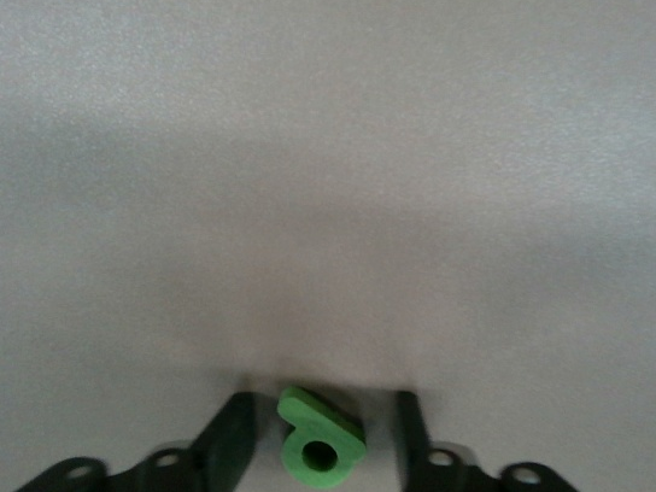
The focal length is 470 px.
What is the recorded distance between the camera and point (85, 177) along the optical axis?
0.142 metres

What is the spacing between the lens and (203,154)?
0.139 m

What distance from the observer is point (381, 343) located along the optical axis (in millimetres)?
147

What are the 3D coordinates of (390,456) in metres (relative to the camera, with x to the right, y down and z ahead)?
(0.021, 0.071, 0.154)

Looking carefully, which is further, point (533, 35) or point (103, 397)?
point (103, 397)

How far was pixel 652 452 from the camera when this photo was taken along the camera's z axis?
0.493 ft

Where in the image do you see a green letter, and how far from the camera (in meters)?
(318, 443), 0.153 meters

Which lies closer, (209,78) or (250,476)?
(209,78)

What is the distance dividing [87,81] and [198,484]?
113mm

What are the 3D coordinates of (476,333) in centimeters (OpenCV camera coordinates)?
(4.7, 2.8, 14.5)

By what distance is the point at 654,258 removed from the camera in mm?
139

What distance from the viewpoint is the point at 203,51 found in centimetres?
13.4

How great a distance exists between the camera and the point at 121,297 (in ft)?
0.485

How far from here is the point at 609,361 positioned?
0.145 metres

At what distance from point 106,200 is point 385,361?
9.8 centimetres

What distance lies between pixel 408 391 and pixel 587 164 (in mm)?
89

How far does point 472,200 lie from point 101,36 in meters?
0.116
